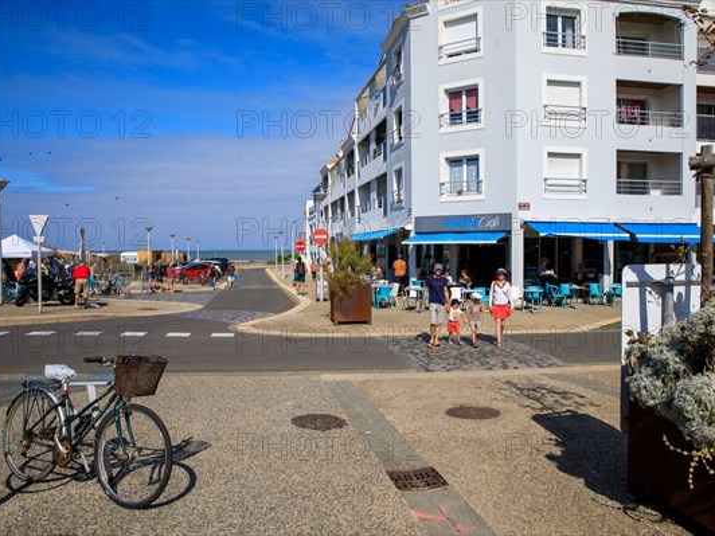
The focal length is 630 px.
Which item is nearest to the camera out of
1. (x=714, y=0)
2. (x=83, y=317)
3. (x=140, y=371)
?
(x=140, y=371)

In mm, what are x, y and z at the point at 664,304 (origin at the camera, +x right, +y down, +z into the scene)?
(2479, 293, 5032)

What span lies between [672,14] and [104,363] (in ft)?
93.7

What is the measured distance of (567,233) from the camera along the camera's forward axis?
23.4 metres

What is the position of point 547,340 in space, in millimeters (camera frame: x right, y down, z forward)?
(4350, 1660, 14302)

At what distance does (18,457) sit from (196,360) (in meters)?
6.33

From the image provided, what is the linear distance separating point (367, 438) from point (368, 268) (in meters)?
10.9

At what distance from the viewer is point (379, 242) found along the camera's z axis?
128ft

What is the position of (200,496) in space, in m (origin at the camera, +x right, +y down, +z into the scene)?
(-1.17, 1.71, 4.71)

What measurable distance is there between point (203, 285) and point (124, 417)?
3781 cm

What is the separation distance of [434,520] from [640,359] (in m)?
1.83

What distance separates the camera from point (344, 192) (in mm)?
47430

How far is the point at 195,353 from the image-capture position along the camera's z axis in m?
12.3

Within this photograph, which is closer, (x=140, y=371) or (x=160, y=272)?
(x=140, y=371)

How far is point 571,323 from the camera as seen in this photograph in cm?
1754

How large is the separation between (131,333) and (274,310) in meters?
7.55

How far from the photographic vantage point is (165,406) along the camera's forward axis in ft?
24.9

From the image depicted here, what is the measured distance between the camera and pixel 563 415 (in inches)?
282

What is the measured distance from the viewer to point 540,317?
61.5ft

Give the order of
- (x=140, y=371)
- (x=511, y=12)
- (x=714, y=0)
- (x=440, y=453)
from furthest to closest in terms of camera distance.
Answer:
(x=714, y=0)
(x=511, y=12)
(x=440, y=453)
(x=140, y=371)

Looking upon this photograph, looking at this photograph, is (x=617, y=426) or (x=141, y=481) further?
(x=617, y=426)

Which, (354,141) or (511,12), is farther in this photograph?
(354,141)

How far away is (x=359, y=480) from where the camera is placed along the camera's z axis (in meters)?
5.04
